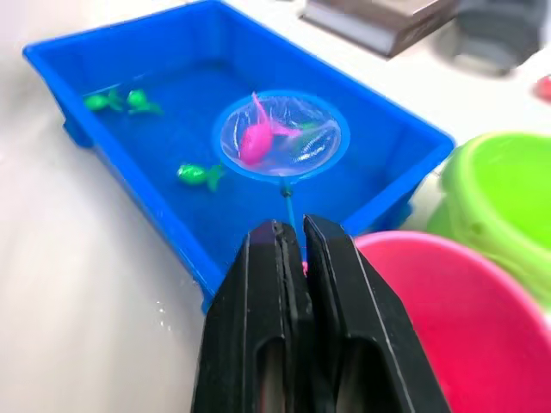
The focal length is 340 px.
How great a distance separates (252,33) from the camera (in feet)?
1.090

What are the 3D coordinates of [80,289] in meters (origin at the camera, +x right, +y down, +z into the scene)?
(-0.130, 0.057, 0.222)

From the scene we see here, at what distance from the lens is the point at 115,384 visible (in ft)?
0.622

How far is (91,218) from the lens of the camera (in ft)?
0.838

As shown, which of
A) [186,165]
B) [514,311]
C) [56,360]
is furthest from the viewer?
[186,165]

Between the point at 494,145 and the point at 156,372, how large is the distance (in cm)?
24.4

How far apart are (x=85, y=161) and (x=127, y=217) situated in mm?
78

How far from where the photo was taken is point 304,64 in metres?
0.392

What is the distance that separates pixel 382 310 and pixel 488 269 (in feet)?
0.378

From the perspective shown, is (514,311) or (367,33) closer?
(514,311)

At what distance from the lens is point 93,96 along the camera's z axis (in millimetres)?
324

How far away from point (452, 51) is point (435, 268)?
0.428 meters

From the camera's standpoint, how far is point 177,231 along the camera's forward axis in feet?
0.601

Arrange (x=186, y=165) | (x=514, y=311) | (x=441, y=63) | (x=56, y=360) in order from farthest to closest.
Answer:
(x=441, y=63) → (x=186, y=165) → (x=56, y=360) → (x=514, y=311)

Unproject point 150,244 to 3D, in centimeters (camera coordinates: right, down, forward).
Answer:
(-9.0, 2.9, 24.2)

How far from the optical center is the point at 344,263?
0.068m

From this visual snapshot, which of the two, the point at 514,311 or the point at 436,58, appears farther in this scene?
the point at 436,58

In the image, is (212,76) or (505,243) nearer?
(505,243)

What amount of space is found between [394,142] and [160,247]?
189 mm

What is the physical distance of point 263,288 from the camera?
0.062m

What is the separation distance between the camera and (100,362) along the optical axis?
196 mm

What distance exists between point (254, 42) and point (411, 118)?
7.22 inches

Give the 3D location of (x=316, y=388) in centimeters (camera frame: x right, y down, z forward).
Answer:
(0.8, 3.4, 6.2)
